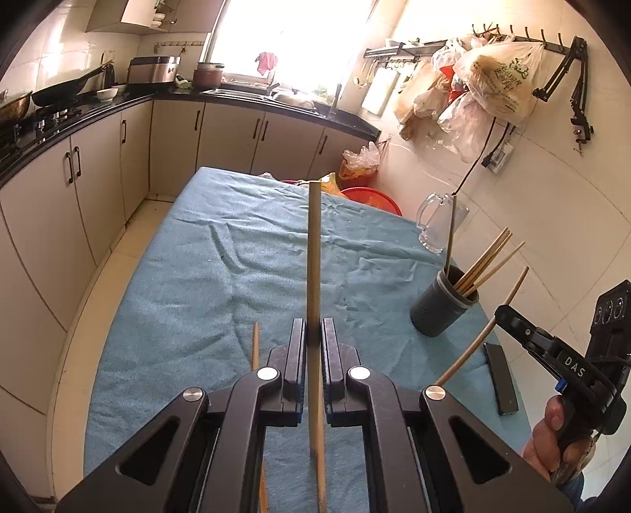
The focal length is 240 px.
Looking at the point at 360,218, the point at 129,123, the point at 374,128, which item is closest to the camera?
the point at 360,218

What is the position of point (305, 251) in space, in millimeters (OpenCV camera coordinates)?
(-15, -21, 415)

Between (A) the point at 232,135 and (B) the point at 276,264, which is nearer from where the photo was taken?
(B) the point at 276,264

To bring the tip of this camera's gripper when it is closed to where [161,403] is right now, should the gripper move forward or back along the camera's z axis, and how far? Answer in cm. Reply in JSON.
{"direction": "forward", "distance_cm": 4.0}

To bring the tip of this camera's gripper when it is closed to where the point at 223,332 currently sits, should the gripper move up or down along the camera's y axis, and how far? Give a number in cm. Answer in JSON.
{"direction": "down", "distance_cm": 4.5}

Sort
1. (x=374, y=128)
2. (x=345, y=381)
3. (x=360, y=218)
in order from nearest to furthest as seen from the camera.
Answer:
(x=345, y=381) < (x=360, y=218) < (x=374, y=128)

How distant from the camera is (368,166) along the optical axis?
1.256 meters

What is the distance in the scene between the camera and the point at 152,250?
29.5 centimetres

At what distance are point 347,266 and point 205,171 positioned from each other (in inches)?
15.51

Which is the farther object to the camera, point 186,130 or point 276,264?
point 186,130

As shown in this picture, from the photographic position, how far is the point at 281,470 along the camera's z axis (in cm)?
16.5

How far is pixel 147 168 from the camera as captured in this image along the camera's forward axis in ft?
4.093

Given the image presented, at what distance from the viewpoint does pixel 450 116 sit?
0.602 metres

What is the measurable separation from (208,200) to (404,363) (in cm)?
44.0

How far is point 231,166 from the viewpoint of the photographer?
4.554 ft

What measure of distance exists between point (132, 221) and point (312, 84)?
1651 mm

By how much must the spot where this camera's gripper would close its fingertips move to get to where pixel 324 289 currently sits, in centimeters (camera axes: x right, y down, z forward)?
(1.7, 0.4, 23.4)

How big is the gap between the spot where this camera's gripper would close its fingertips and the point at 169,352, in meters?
0.182

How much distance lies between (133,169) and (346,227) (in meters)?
1.334

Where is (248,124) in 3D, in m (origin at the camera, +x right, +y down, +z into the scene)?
(-0.379, -0.813, 1.216)

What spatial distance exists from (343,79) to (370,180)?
37.34 inches

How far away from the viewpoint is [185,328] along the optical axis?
241 millimetres

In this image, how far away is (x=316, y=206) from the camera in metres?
0.112

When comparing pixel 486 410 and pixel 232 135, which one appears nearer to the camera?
pixel 486 410

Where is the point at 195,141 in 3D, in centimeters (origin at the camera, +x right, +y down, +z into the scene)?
(-72.3, -74.3, 122.4)

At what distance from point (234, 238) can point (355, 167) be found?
107.3cm

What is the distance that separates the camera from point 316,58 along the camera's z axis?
1.392 meters
